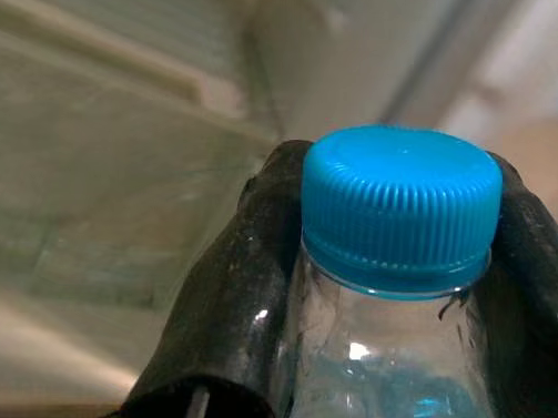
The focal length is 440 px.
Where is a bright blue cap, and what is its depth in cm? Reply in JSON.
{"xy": [401, 203], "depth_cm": 5.9}
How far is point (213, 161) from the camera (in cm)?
34.2
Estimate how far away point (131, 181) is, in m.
0.339
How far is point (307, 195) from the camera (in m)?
0.067
